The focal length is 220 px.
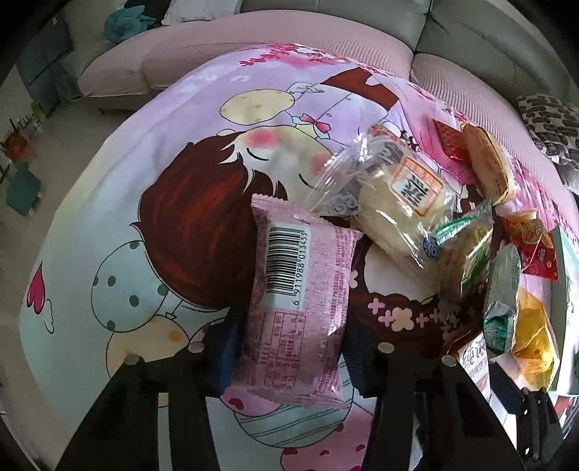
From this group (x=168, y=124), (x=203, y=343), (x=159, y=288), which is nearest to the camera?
(x=203, y=343)

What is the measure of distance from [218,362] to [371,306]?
9.4cm

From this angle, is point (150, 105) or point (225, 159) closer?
point (225, 159)

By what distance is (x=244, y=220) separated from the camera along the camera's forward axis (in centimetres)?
13.4

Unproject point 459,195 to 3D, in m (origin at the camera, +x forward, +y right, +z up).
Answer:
(0.159, 0.161, 0.050)

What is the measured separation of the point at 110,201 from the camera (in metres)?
0.132

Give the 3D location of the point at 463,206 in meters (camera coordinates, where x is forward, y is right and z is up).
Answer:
(0.155, 0.160, 0.039)

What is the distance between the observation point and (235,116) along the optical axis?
0.164 meters

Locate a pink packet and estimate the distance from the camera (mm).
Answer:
(295, 308), 91 mm

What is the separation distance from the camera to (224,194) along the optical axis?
139 mm

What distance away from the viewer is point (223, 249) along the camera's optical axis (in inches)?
4.97

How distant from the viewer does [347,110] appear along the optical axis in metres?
0.174

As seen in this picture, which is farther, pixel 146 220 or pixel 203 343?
pixel 146 220

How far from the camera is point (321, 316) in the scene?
9.2 centimetres

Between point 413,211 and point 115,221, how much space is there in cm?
19.5

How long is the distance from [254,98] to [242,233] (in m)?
0.141

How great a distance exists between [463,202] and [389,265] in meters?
0.113

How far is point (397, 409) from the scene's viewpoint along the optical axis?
0.045 metres
